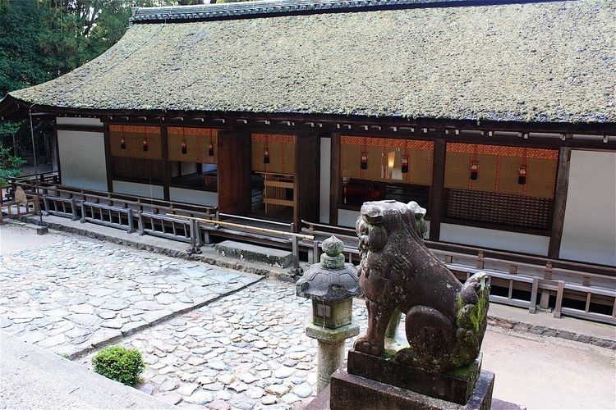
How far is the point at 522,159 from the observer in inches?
395

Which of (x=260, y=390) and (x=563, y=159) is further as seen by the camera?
(x=563, y=159)

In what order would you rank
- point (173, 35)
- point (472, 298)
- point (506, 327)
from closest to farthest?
point (472, 298), point (506, 327), point (173, 35)

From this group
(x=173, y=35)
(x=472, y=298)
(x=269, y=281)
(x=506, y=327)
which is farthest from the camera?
(x=173, y=35)

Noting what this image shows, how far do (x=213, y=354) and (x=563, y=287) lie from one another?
6.13 meters

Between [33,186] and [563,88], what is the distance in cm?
1625

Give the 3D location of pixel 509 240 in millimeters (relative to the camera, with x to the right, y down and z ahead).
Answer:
(4477, 793, 10477)

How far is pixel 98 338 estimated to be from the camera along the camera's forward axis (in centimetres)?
773

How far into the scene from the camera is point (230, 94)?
12.1m

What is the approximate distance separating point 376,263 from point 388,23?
11.1m

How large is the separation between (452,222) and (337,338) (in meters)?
6.42

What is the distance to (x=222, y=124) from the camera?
522 inches

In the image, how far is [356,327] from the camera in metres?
5.63

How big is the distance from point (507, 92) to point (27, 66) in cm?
2612

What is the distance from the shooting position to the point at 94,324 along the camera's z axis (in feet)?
27.1

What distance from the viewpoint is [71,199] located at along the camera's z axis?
15.0 m

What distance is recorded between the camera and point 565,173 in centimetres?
955

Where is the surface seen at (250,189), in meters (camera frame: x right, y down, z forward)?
(-1.70, -0.47, 13.88)

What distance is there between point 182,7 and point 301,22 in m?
5.40

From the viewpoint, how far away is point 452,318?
386 centimetres

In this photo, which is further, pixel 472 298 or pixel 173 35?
pixel 173 35

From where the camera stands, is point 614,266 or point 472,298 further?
point 614,266

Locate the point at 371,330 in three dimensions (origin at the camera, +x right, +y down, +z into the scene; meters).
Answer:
(0.57, 1.12, 4.20)
